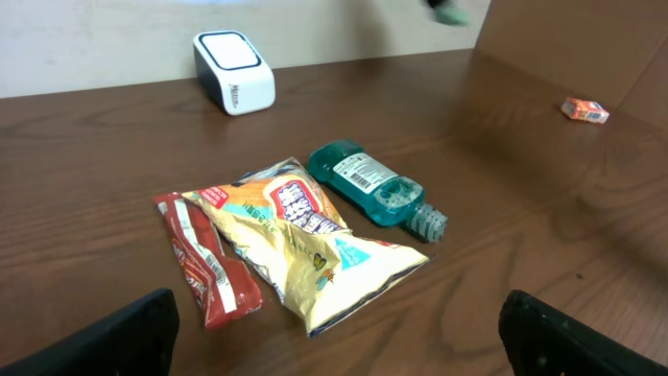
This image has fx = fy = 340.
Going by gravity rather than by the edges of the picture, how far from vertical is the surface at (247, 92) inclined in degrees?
3°.

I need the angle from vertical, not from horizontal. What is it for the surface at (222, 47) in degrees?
72°.

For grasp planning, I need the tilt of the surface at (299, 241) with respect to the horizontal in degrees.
67°.

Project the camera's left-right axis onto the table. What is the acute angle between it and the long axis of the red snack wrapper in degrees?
56°.

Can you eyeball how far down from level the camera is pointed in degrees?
39°.

